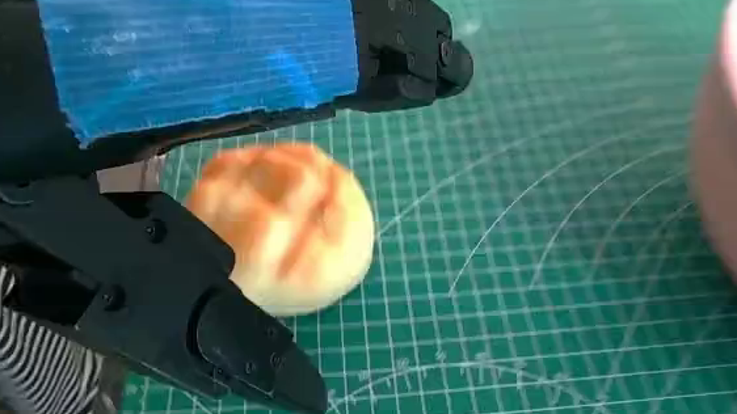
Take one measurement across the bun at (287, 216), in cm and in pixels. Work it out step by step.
True size: about 7.3 cm
Edges: (244, 146), (337, 299)
Apparent size = sqrt((337 - 244)^2 + (299 - 146)^2) = 179 px
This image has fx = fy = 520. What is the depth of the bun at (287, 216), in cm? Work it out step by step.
Distance from the camera = focal length * true size / apparent size = 520 * 7.3 / 179 = 21.2 cm
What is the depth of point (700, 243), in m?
0.240
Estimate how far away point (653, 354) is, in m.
0.211
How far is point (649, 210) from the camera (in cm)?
25.0
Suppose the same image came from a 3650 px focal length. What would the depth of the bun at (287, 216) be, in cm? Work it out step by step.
Distance from the camera = focal length * true size / apparent size = 3650 * 7.3 / 179 = 148.9 cm
